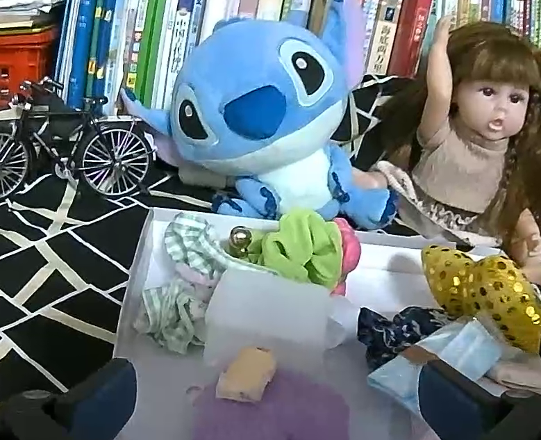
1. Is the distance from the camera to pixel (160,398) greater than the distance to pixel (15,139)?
Nope
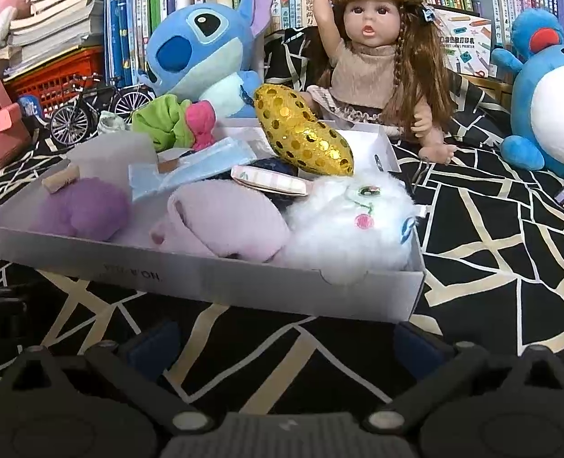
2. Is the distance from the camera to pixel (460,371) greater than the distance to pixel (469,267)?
Nope
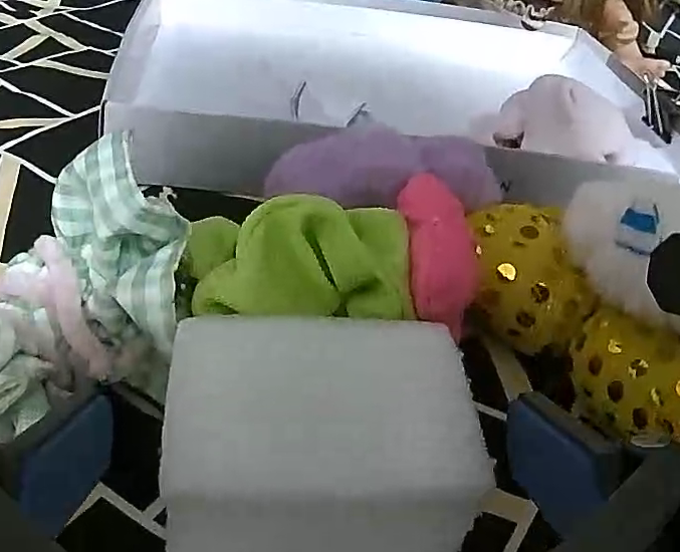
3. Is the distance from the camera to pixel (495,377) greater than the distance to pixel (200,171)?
Nope
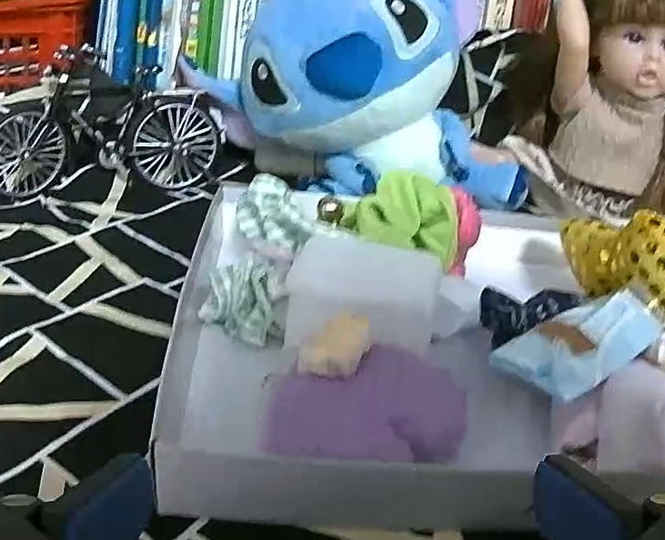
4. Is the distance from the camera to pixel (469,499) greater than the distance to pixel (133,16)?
Nope
